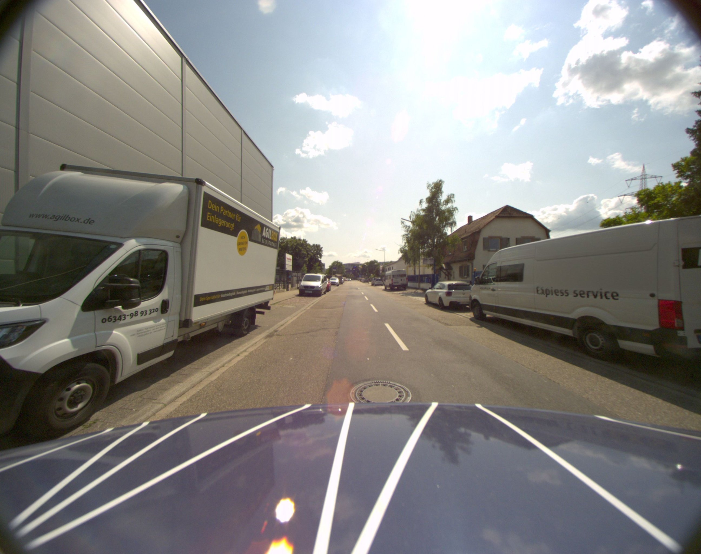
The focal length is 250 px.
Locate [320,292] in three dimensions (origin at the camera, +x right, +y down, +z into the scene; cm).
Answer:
(-259, 100, 2019)

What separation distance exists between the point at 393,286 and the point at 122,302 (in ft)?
94.3

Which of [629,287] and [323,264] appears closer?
[629,287]

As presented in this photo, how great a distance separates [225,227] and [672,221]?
1576 cm

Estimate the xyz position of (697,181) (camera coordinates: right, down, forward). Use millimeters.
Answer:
(12607, -3599, 8988)

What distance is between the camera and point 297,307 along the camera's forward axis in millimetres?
13445

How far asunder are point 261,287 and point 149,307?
3.64 meters

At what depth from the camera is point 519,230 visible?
1042 inches

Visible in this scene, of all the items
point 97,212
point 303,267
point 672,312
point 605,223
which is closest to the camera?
point 97,212

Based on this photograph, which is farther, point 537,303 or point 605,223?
point 605,223

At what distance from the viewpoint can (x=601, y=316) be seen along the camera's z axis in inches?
181

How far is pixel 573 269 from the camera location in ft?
17.2

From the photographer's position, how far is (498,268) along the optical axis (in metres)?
7.87

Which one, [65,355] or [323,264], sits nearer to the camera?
[65,355]

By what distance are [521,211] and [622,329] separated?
27492mm

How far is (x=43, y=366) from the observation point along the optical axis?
2.23 m

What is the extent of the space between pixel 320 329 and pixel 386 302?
30.2 feet

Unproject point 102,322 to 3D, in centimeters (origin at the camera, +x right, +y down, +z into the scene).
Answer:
(-268, 46, 264)

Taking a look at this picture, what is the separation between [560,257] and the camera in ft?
18.2

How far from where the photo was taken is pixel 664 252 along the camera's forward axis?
12.3ft

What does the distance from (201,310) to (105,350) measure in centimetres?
153

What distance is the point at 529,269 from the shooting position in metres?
6.48

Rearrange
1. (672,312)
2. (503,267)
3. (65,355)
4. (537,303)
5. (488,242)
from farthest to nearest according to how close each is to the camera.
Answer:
(488,242)
(503,267)
(537,303)
(672,312)
(65,355)
